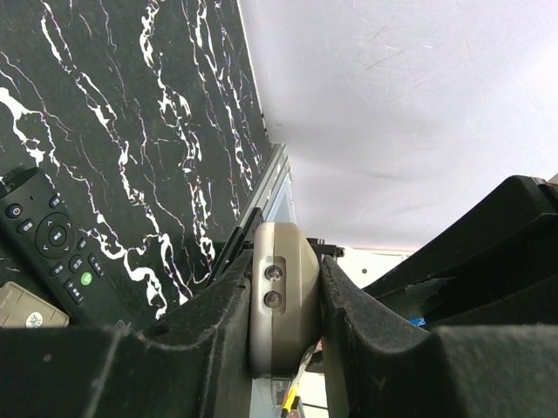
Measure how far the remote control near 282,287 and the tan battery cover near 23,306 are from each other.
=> Roughly 20.5cm.
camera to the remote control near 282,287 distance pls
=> Depth: 11.0cm.
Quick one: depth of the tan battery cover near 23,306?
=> I'd estimate 23.5cm.
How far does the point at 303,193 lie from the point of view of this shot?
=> Roughly 83.6cm.
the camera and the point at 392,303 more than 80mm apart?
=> yes
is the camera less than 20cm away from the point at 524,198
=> yes
